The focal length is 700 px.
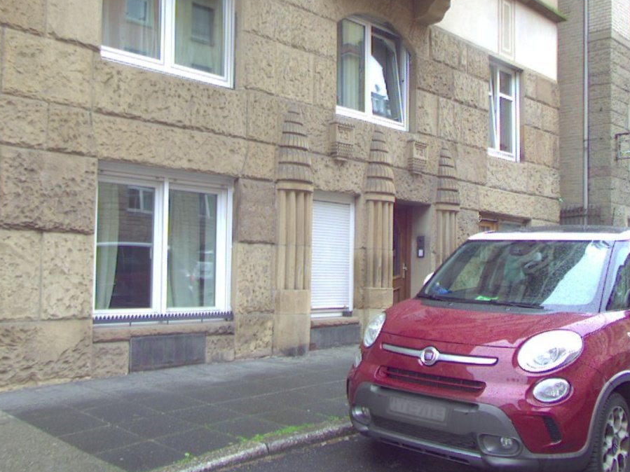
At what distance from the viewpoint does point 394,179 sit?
1090cm

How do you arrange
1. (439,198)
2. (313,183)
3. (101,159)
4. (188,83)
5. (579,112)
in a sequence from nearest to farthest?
(101,159)
(188,83)
(313,183)
(439,198)
(579,112)

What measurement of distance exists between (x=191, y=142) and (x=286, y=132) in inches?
61.7

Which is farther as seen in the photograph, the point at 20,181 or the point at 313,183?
the point at 313,183

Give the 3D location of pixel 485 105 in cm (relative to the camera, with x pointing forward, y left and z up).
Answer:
(1316, -301, 227)

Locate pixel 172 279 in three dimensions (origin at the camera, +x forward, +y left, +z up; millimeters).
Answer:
(8635, 1816, -534)

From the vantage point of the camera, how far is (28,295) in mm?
6332

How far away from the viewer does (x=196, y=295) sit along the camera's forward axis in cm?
879

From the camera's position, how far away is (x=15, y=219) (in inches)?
246

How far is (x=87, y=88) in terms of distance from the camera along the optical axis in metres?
6.84

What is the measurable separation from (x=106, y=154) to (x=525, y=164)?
9470 millimetres

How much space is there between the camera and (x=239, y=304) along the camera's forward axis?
844 cm

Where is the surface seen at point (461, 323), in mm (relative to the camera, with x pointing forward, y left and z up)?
(4710, -928, -546)

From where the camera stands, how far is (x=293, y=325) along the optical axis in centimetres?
890

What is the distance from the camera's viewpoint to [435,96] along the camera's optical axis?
11.9m

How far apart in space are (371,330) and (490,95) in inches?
354

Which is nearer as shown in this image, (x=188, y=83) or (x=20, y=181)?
(x=20, y=181)

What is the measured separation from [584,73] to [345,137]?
10.8m

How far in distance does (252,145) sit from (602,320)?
498 centimetres

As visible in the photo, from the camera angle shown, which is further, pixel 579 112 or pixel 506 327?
pixel 579 112

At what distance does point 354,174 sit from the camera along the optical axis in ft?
33.4

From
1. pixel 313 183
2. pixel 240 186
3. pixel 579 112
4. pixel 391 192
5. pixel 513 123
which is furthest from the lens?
pixel 579 112

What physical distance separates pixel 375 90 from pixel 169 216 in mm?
4550
